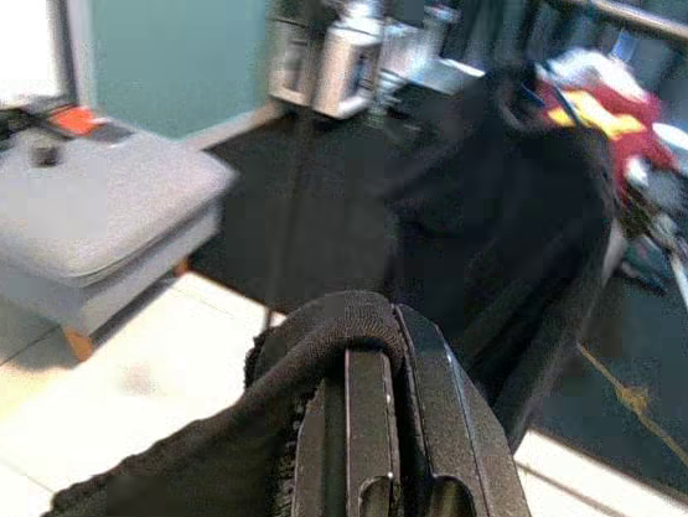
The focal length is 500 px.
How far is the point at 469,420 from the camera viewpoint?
73 millimetres

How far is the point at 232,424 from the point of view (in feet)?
0.328

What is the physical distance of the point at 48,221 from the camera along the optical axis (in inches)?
36.41

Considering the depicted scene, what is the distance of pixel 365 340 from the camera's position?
0.268 feet

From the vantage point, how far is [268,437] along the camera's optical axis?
3.77 inches

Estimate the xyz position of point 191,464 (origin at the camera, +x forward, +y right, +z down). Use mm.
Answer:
(107, -33, 44)

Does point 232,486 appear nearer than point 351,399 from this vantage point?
No

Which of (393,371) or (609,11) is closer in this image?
(393,371)

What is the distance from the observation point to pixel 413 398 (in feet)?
0.245

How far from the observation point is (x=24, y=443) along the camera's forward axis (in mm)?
974

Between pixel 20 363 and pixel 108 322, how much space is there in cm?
20.1

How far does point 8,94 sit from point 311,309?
141.4 cm

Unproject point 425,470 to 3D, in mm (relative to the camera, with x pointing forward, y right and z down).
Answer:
(66, 11, 28)

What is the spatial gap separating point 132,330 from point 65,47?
74.1cm

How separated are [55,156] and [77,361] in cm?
45.7

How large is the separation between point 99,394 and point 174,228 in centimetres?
39.4

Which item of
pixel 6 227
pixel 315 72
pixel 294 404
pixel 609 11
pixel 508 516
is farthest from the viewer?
pixel 6 227

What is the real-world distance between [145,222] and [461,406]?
3.334 feet

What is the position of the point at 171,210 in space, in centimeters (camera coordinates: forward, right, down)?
(105.6, -36.5, -10.2)

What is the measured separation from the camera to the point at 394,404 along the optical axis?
76 mm

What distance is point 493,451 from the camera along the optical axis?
0.070m

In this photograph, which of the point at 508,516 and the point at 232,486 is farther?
the point at 232,486

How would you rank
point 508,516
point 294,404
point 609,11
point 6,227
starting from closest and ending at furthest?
point 508,516 < point 294,404 < point 609,11 < point 6,227
